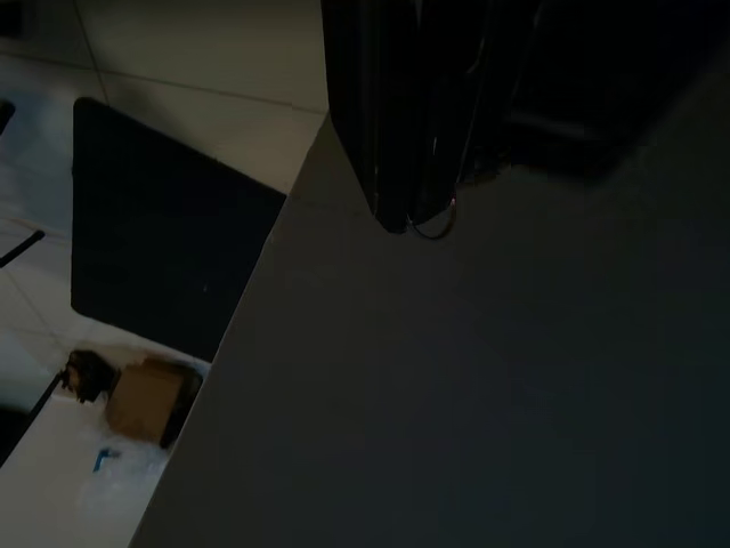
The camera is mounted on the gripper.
Weighing the surface at x=87, y=51 against the surface at x=372, y=183 for camera distance, the nearer is the surface at x=372, y=183.
Measured from the camera, the surface at x=222, y=148 is 93.8 centimeters away.
For the surface at x=415, y=222 versus the surface at x=55, y=86, the deeper object is the surface at x=55, y=86.
The distance from the camera to the surface at x=87, y=119 is 94.5 centimeters.
The camera sees the surface at x=254, y=119 at a depth of 88.3 centimeters.
The distance from the surface at x=254, y=119 to the surface at x=222, y=148 is 10.4 centimeters.
